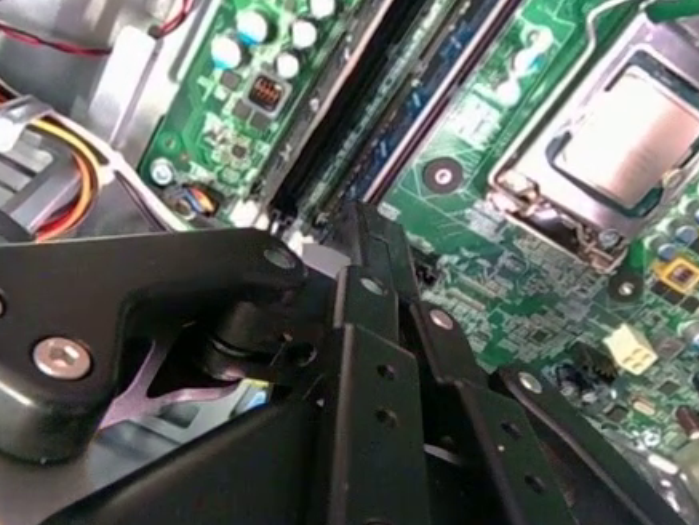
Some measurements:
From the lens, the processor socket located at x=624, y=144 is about 7 inches away.
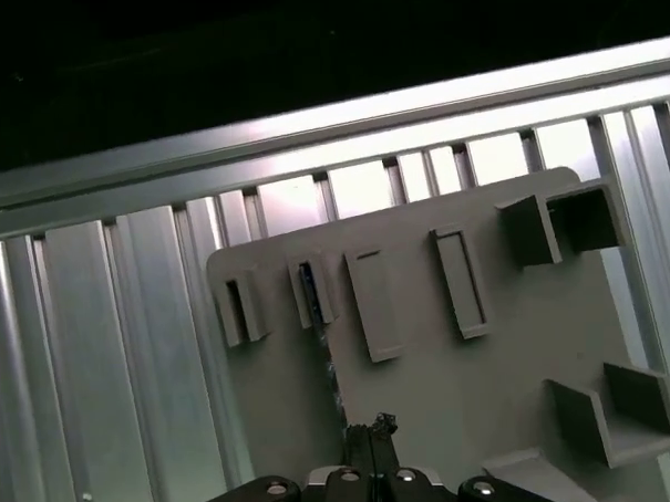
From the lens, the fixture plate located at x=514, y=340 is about 9 inches away.
